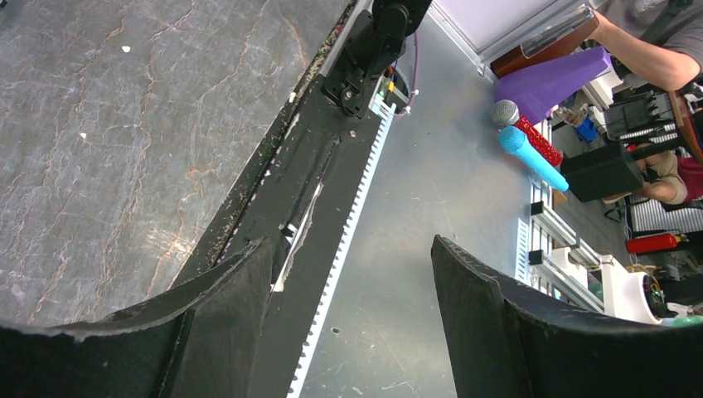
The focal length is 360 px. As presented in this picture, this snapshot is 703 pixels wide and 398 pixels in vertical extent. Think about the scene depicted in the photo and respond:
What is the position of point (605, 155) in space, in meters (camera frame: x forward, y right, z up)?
(2.797, 1.950, 0.355)

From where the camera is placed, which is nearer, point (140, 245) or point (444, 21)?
point (140, 245)

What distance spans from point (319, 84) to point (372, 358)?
1.134ft

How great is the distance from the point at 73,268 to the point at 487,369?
305 mm

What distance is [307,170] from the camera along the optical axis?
423 millimetres

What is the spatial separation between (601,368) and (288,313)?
33.7cm

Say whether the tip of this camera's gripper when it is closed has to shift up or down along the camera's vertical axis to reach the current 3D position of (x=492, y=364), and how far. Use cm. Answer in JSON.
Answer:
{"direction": "down", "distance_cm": 2.1}

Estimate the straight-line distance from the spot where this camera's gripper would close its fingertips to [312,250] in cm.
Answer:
25.4

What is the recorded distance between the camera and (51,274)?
0.260 m

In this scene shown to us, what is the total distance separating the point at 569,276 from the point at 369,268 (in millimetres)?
496

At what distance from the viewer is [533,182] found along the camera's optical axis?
2.535 ft

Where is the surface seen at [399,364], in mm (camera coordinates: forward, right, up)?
(423, 49, -194)

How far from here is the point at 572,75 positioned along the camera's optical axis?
671mm

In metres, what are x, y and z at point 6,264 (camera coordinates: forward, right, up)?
(0.247, -0.244, -0.044)

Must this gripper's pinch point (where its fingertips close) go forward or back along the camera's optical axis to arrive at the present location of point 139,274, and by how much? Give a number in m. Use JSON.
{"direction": "forward", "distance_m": 0.144}

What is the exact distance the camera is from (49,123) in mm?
284

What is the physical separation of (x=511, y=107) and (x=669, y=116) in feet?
13.351

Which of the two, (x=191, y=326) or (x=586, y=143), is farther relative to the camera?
(x=586, y=143)

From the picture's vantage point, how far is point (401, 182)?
51.8cm

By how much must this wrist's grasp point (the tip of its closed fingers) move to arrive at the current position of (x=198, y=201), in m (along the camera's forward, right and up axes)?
(0.189, -0.148, 0.018)

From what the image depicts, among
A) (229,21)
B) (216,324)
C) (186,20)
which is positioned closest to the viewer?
(216,324)

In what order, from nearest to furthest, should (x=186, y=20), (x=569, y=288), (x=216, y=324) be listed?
(x=216, y=324)
(x=186, y=20)
(x=569, y=288)

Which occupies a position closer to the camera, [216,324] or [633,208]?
[216,324]

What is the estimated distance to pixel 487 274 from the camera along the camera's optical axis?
0.332 feet

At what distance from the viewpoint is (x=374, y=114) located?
1.717 feet

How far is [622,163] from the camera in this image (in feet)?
8.853

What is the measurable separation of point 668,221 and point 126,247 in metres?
4.481
